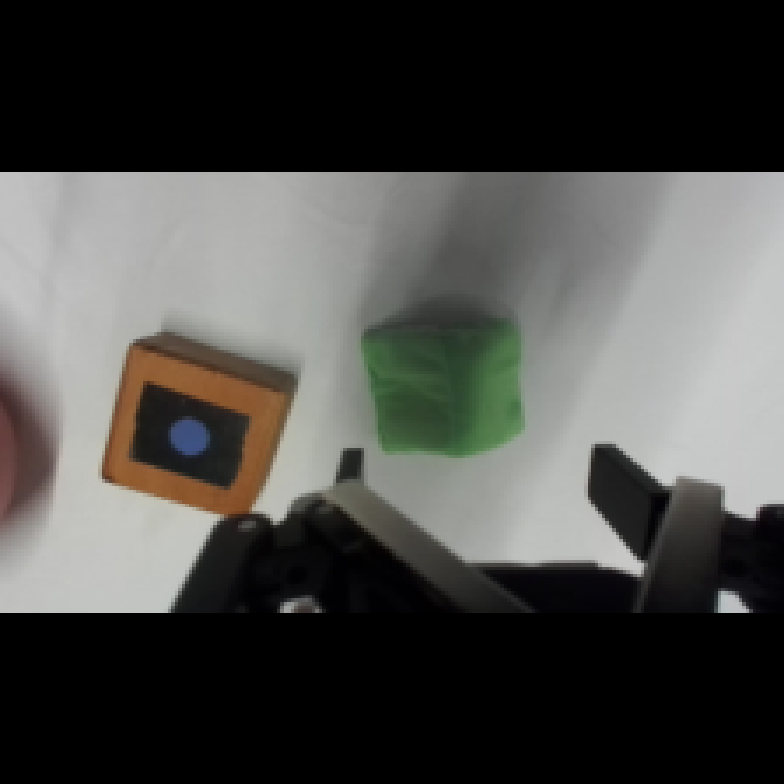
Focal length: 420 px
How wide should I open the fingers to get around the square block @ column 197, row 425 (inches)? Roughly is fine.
3 inches
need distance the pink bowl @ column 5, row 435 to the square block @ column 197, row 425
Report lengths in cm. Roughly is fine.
11 centimeters
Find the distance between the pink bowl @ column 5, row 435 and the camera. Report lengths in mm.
245 millimeters
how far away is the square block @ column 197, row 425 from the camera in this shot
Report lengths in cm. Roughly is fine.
24 centimeters
